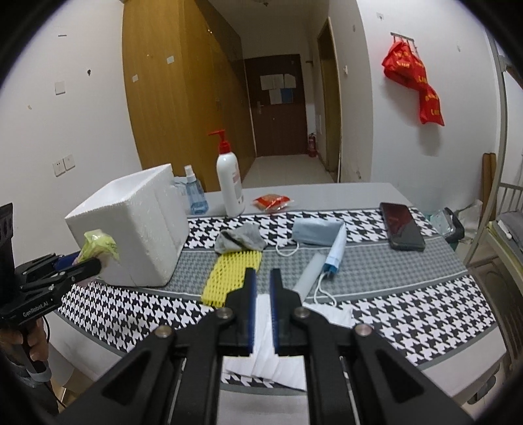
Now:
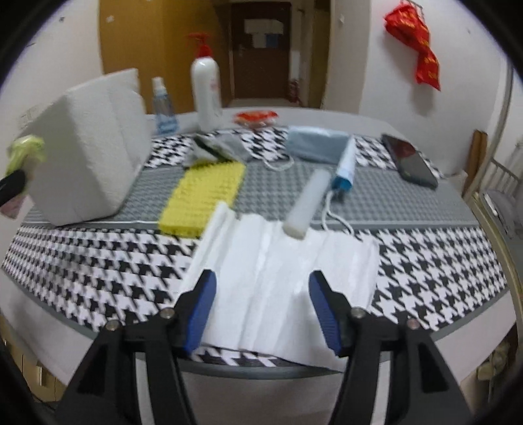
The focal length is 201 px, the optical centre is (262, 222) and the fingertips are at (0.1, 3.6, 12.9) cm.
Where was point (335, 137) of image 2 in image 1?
[331, 225]
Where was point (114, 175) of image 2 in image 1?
[164, 258]
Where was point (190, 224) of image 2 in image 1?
[223, 300]
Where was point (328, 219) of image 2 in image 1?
[318, 294]
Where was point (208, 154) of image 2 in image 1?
[233, 244]
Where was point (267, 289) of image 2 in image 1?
[271, 343]
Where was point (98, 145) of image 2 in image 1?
[151, 237]
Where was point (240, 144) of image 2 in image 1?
[258, 234]
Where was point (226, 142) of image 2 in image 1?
[246, 234]
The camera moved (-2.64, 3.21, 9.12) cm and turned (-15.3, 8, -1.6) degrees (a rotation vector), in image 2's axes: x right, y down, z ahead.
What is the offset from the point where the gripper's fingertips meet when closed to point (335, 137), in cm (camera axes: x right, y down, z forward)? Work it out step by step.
Same point in image 1: (331, 225)
Lens distortion: too large to triangulate
Depth ≈ 23.1 cm
Right of the camera ≈ 9.5 cm
Down from the camera ≈ -11.0 cm
From the fingertips = (right, down, depth) − fingertips = (9.5, -11.0, 23.1) − (0.1, 3.6, 12.9) = (9.4, -14.6, 10.2) cm
Is that point where the fingertips would close? no
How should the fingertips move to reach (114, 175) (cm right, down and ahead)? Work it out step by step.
Same point in image 1: (164, 258)
Lens distortion: too large to triangulate
Depth ≈ 18.5 cm
Right of the camera ≈ -17.4 cm
Down from the camera ≈ -5.5 cm
From the fingertips = (right, down, depth) − fingertips = (-17.4, -5.5, 18.5) − (0.1, 3.6, 12.9) = (-17.5, -9.1, 5.6) cm
Is that point where the fingertips would close? no
